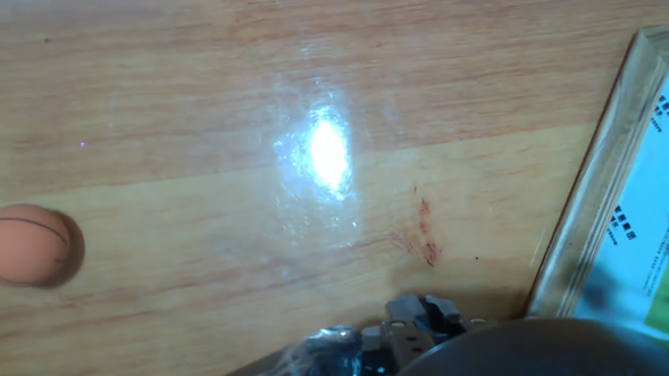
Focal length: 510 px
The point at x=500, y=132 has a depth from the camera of 395 millimetres.
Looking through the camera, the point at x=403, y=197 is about 395 millimetres away.
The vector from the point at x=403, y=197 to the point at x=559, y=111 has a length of 134 millimetres.
